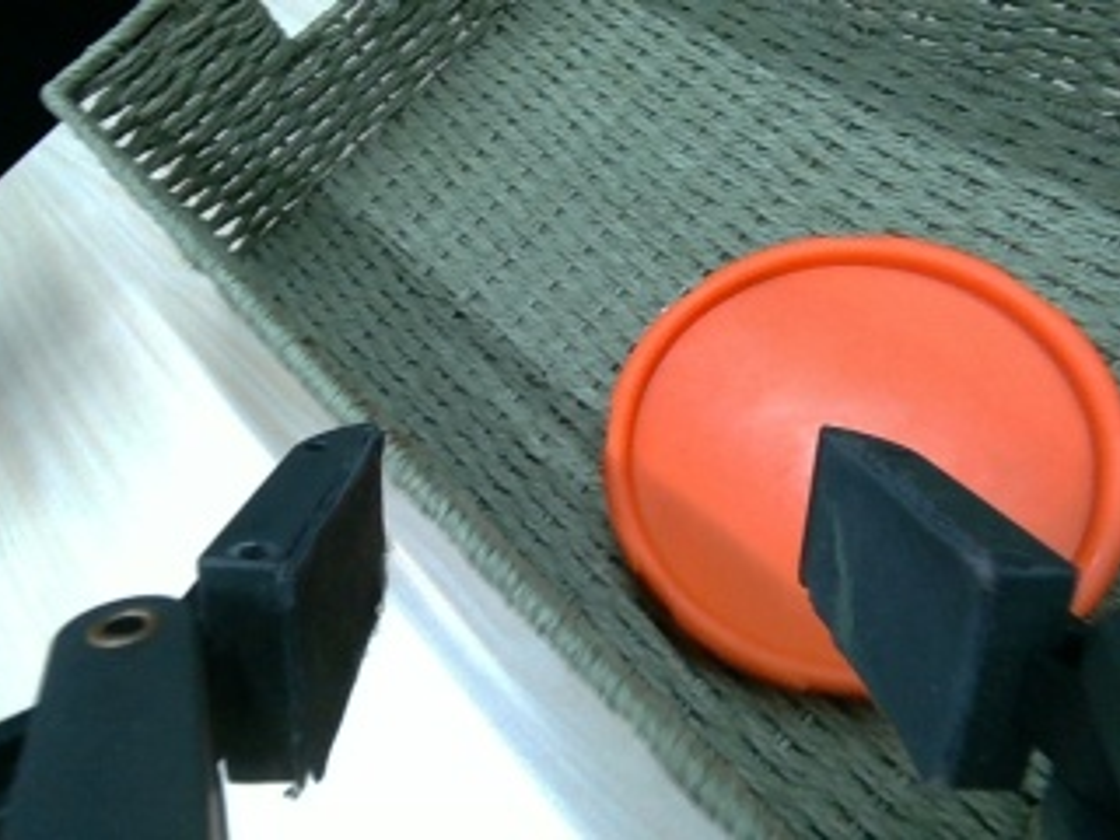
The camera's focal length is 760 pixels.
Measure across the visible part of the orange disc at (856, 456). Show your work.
True size ≈ 14.7 cm
Endpoints: (623, 542), (1103, 367)
Apparent size = √((1103 − 623)² + (542 − 367)²) = 511 px
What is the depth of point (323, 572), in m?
0.08
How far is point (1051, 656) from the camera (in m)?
0.07
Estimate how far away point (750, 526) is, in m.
0.24
